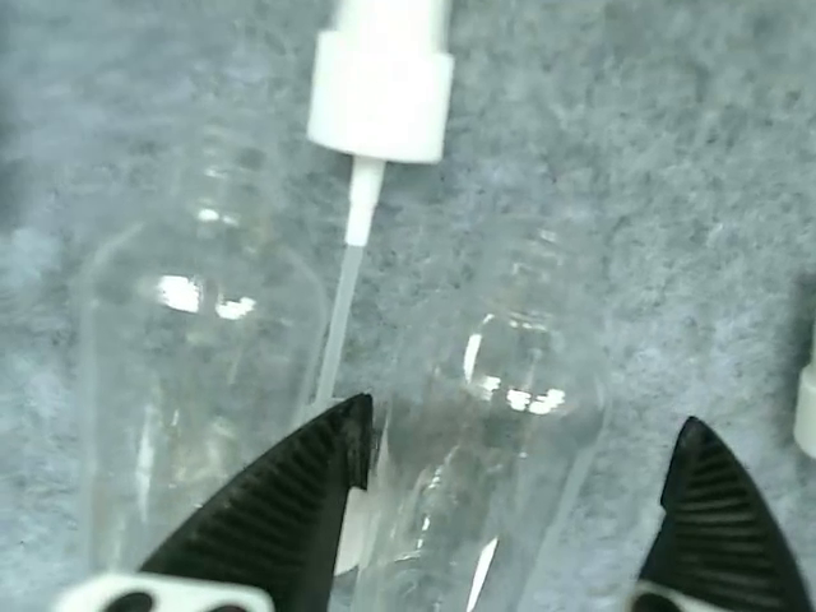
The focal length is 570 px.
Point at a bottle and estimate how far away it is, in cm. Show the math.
Pixel: (488, 443)
Edge pixels: (395, 397), (594, 445)
Span in pixels = √((594 − 395)² + (445 − 397)²) = 205 px
Actual span ≈ 5.2 cm
Distance from the camera = focal length × actual span / span in pixels = 570 × 5.2 / 205 = 14.5 cm
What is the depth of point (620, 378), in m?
0.136
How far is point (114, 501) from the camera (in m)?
0.160
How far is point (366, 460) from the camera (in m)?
0.117
